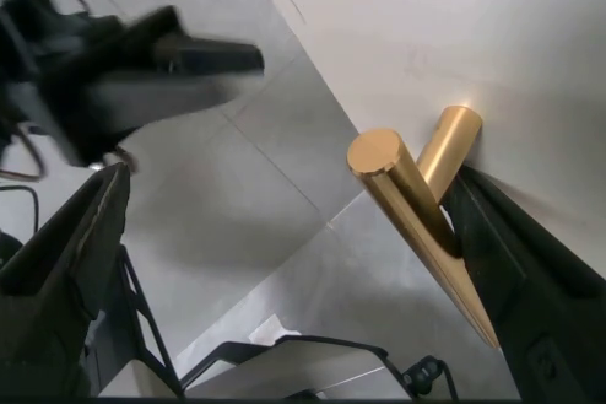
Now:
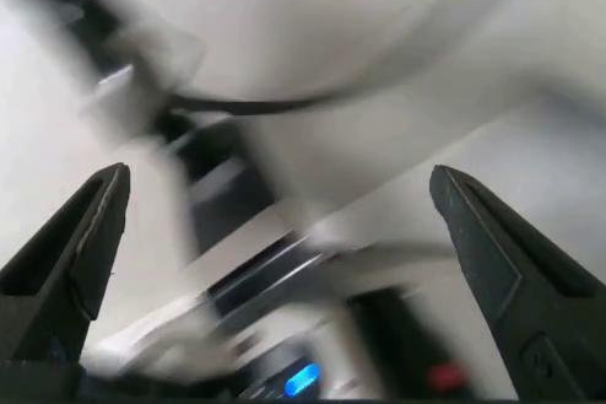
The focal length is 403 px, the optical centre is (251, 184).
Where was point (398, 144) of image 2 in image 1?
[300, 211]
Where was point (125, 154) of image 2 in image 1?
out of view
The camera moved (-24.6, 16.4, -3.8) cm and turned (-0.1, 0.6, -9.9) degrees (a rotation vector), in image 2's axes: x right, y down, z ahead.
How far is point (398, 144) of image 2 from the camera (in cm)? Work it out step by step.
Same point in image 1: (300, 211)
Lens distortion: small
Corrected for the turn = (300, 211) rotated by (0.1, -0.6, 9.9) degrees = (290, 218)
Disparity in x = 290 - 398 = -108 px
Pixels from centre = 290 - 251 = 39 px
Depth = (focal length × move right - pixels from centre × move ahead) / disparity = (403 × (-24.6) - 39 × (-3.8)) / (-108) = (-9913.8 - (-148.2)) / (-108) = -9765.6 / (-108) = 90.4 cm
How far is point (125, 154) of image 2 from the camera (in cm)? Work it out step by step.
Same point in image 1: out of view, so can't triangulate
Depth by eye ≈ 64.1 cm
